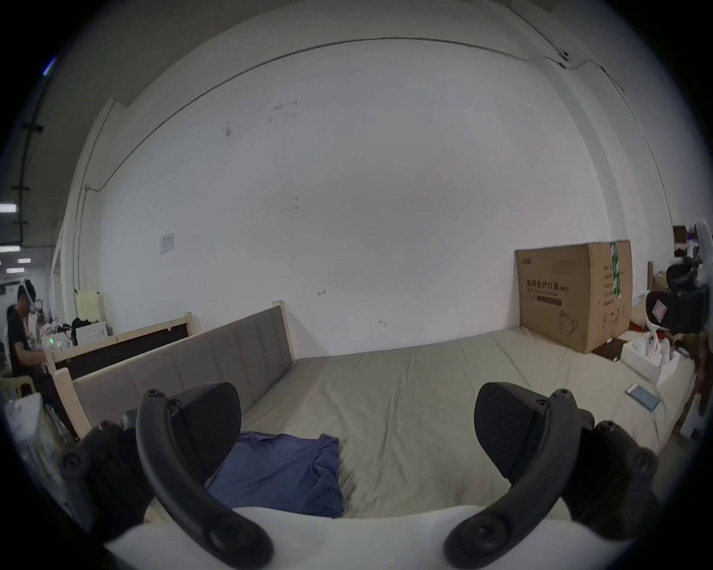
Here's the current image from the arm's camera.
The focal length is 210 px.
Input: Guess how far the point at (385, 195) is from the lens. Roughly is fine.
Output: 46 inches.
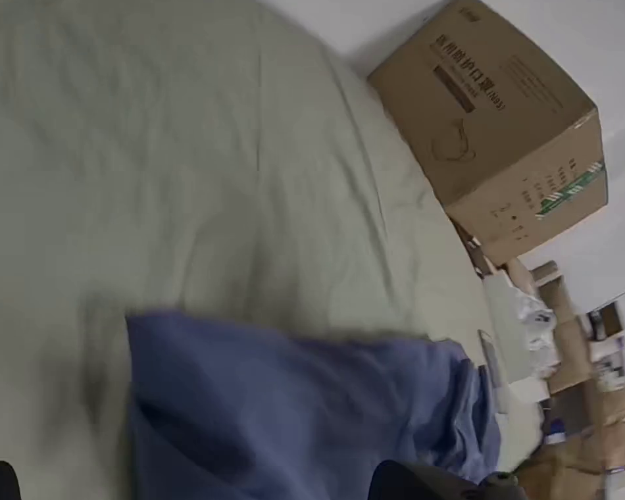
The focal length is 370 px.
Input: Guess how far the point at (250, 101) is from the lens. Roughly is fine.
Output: 16 inches.
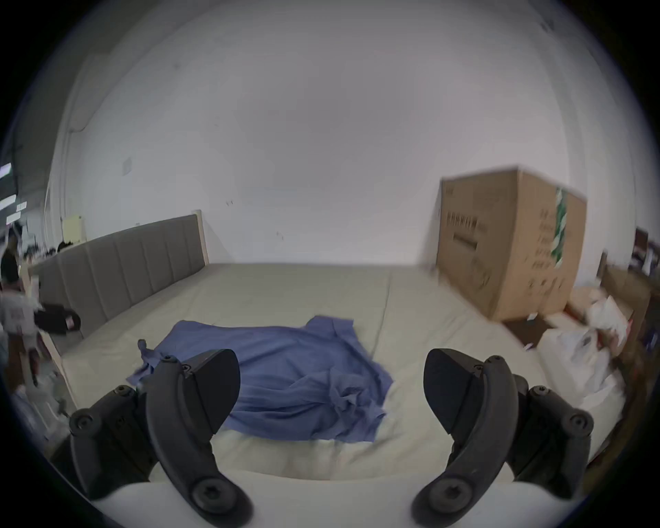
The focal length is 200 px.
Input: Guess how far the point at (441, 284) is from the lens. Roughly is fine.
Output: 32 inches.
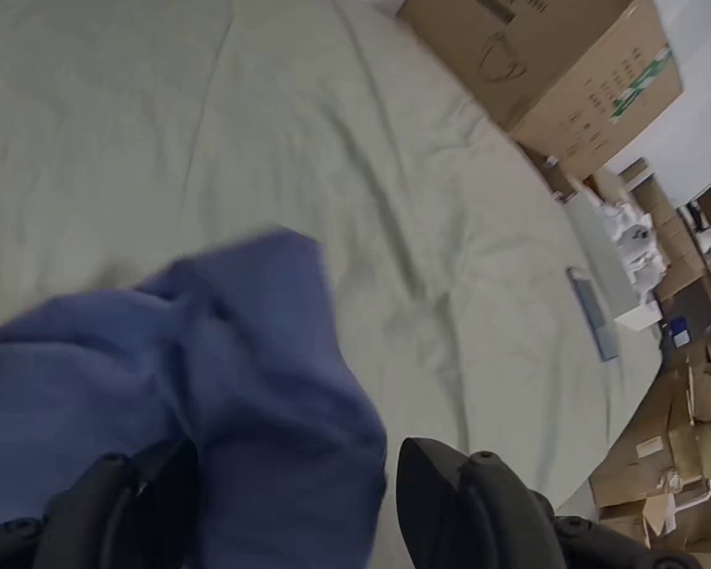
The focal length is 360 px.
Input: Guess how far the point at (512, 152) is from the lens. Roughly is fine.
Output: 27 inches.
